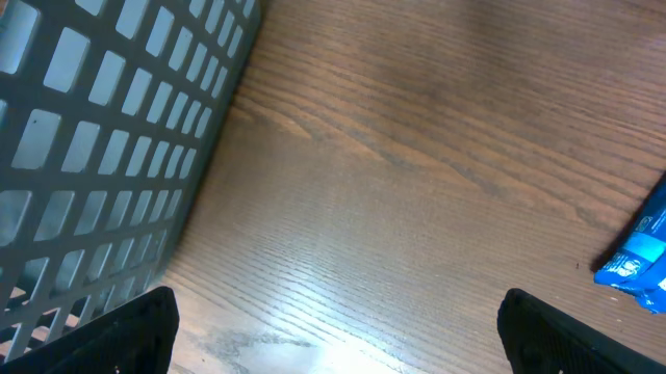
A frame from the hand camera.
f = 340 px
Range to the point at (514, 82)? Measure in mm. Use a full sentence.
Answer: The point at (514, 82) has a depth from the camera of 300 mm.
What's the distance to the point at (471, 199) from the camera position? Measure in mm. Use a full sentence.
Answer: From the look of it, the point at (471, 199) is 300 mm from the camera.
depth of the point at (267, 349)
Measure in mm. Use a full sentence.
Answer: The camera is separated from the point at (267, 349) by 321 mm.
